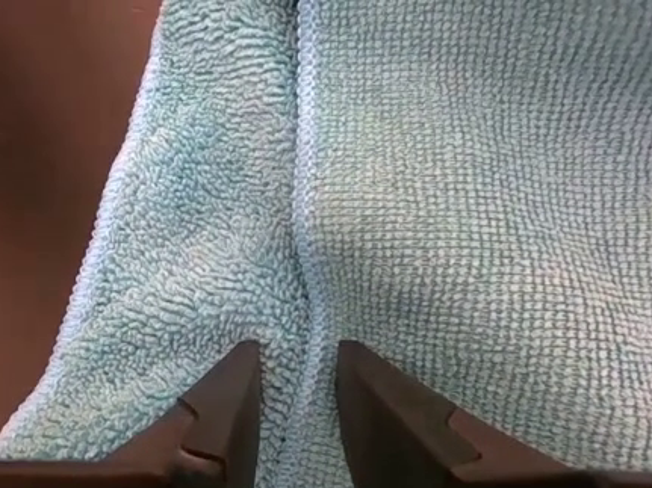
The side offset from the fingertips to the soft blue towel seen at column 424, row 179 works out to 3 centimetres right.
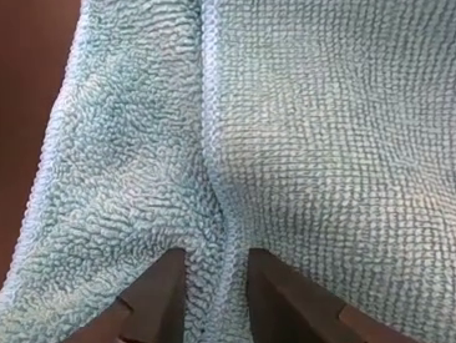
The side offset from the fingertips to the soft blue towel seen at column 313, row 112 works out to 3 centimetres right.
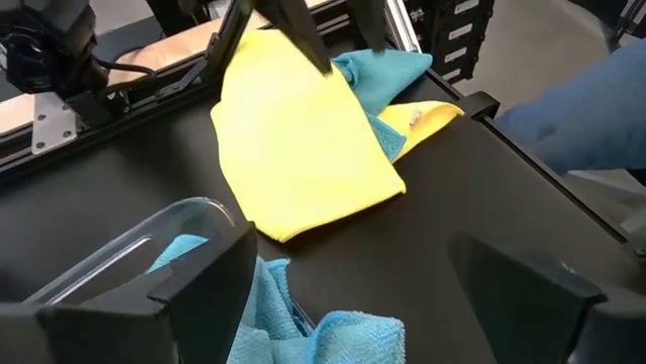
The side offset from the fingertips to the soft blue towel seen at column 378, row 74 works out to 5 centimetres right.
